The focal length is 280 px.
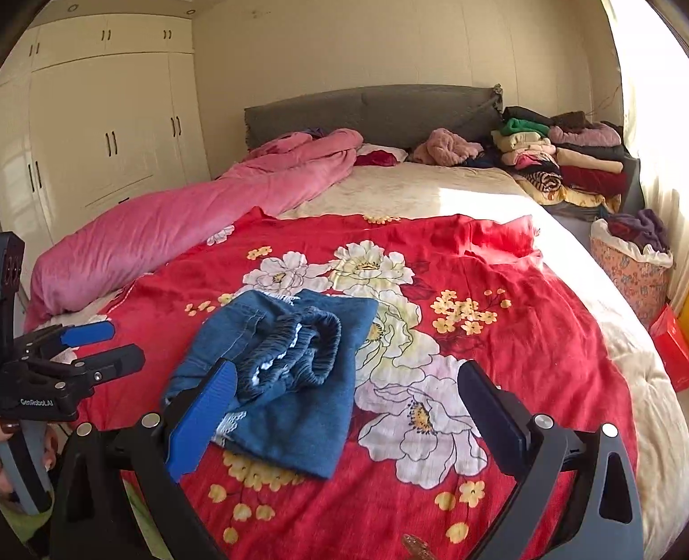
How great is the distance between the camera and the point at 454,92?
1585 millimetres

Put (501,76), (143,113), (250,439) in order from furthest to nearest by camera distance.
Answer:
(143,113), (501,76), (250,439)

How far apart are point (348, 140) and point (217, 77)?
6.047 ft

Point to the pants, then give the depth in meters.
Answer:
(296, 373), 0.237 meters

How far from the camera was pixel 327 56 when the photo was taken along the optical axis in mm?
1773

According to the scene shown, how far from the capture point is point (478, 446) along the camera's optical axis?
0.605 feet

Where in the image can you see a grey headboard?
[372,111]

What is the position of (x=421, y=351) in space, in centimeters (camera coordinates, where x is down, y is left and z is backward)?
(8.0, -8.7, -29.6)

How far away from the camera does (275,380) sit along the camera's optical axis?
21.9 centimetres

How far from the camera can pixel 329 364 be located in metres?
0.257

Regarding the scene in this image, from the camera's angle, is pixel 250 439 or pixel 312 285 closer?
pixel 250 439

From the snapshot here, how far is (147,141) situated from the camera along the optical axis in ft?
5.880

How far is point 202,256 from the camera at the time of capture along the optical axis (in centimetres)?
55.5

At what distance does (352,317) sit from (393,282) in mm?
127

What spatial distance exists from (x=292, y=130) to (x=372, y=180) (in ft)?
4.033

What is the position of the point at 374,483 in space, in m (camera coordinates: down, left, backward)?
(0.160, -0.023, -0.173)

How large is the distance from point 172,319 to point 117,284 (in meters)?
0.328

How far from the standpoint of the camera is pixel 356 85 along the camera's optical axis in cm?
186.4

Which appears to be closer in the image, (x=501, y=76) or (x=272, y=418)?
(x=272, y=418)
